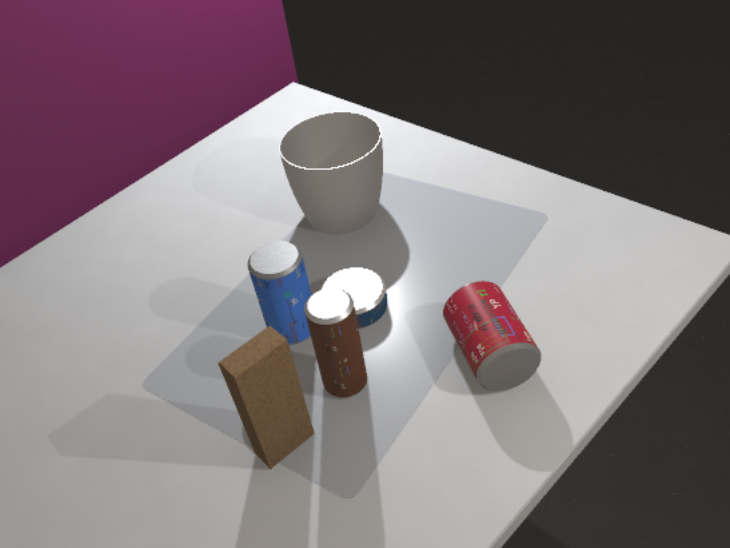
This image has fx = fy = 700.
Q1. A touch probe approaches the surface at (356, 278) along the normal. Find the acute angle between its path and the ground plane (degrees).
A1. 90

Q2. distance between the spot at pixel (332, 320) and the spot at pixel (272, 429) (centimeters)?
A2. 13.1

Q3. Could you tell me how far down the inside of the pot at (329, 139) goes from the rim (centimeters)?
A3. 12.3

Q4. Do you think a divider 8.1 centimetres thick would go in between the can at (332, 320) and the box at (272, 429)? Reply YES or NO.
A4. NO

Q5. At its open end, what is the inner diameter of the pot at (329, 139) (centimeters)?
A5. 14.0

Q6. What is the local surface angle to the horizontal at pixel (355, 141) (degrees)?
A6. 84

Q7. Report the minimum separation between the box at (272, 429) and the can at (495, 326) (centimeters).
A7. 18.5

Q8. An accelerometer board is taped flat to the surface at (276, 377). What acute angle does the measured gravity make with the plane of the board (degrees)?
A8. 0

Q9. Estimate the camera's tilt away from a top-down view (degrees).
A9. 47

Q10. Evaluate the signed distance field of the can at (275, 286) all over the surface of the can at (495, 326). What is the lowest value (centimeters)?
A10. 16.0

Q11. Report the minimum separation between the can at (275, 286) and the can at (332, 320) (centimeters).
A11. 5.9

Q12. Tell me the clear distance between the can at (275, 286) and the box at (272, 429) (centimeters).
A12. 11.4

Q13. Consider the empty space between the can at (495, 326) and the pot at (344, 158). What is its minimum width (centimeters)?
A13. 22.4

